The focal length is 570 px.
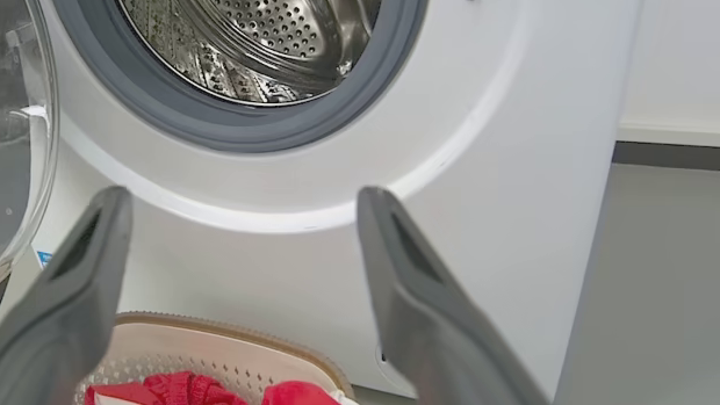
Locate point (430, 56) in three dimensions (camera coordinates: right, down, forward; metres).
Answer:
(0.051, -0.111, 0.443)

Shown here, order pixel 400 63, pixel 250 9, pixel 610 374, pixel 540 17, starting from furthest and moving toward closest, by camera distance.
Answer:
pixel 250 9 > pixel 610 374 > pixel 400 63 > pixel 540 17

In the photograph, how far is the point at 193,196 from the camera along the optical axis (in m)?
0.567

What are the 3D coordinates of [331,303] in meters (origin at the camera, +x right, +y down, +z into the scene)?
(-0.030, 0.101, 0.587)

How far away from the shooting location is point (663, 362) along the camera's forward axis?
0.738 metres

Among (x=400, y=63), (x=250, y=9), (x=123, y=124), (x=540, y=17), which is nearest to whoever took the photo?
(x=540, y=17)

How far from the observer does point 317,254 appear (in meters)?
0.553

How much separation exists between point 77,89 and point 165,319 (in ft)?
0.832

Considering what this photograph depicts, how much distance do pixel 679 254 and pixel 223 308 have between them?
64.4 centimetres

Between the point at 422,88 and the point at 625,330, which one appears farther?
the point at 625,330

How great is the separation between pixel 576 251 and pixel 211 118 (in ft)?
1.082

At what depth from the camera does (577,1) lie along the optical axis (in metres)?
0.385

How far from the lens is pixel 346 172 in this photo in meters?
0.514

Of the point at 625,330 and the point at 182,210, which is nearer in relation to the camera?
the point at 182,210

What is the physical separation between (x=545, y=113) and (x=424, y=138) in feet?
0.301

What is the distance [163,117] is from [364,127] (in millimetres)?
198

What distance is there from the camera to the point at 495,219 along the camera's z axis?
492 millimetres

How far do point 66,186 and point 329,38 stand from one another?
44.2cm

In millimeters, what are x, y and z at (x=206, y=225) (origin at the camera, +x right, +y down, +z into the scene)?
(-155, 24, 564)

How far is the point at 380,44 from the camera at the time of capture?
0.443 metres

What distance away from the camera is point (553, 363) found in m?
0.575

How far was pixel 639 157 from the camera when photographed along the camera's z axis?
3.523 ft

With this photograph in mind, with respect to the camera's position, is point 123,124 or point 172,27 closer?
point 123,124
